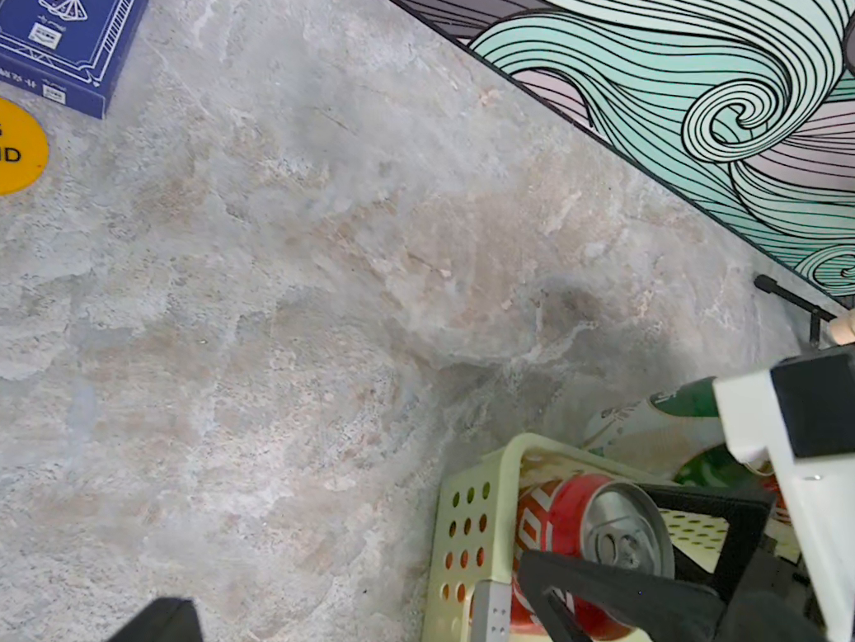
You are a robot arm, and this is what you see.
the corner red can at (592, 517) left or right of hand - Right.
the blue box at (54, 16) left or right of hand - Left.
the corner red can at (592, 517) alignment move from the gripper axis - Right 5.4 cm, then down 9.1 cm.
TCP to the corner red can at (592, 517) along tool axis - 10.9 cm.
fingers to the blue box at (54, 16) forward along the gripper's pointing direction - 23.9 cm.
